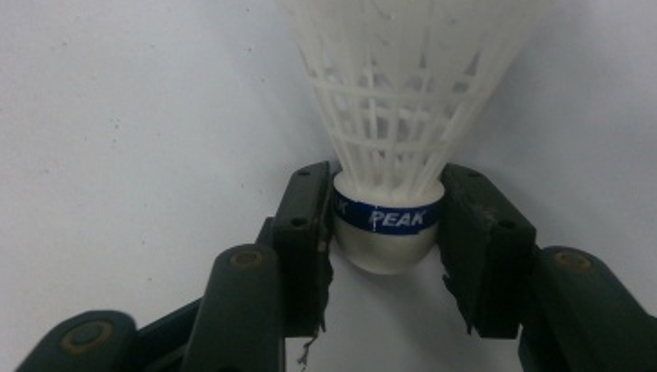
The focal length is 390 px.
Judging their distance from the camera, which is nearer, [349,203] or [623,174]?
[349,203]

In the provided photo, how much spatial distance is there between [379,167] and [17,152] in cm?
10.3

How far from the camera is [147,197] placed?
110 millimetres

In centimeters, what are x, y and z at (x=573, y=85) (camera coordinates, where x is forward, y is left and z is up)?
(10.0, -6.5, 2.7)

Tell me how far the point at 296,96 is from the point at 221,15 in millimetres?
29

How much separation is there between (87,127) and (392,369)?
109 mm

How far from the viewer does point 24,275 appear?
4.53 inches

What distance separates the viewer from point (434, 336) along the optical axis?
0.368 feet

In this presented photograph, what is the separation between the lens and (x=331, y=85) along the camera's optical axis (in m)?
0.060

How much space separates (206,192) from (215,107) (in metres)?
0.023

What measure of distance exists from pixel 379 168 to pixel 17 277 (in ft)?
0.368

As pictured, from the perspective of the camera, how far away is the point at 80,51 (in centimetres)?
10.5

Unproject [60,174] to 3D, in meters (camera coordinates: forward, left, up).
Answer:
(0.110, 0.073, 0.003)

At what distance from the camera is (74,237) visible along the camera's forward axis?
11.3cm

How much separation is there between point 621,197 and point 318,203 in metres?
0.087

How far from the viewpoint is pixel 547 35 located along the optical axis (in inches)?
3.88

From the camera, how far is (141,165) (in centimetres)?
10.9

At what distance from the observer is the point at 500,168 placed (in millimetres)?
104

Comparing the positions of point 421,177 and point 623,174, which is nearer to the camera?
point 421,177

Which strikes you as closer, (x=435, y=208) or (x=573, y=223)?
(x=435, y=208)

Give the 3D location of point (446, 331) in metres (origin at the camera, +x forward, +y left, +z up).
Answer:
(0.112, -0.034, -0.042)
